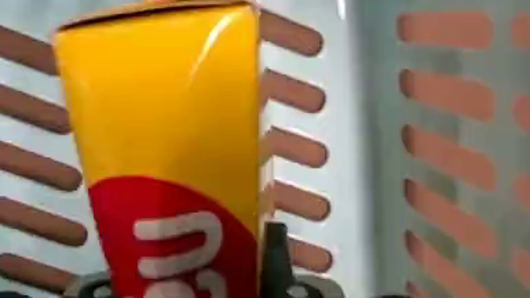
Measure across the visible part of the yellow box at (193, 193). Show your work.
Physical span ≈ 2.8 cm
Opposite edges: (93, 210), (258, 182)
Apparent span = √((258 - 93)² + (210 - 182)²) = 167 px
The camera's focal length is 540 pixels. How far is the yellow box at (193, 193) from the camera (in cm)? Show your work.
Distance from the camera = focal length · physical span / apparent span = 540 · 2.8 / 167 = 9.1 cm
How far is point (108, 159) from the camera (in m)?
0.087
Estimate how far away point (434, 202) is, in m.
0.171
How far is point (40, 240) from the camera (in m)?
0.200
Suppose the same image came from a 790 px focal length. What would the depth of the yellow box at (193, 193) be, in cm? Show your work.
Distance from the camera = focal length · physical span / apparent span = 790 · 2.8 / 167 = 13.2 cm
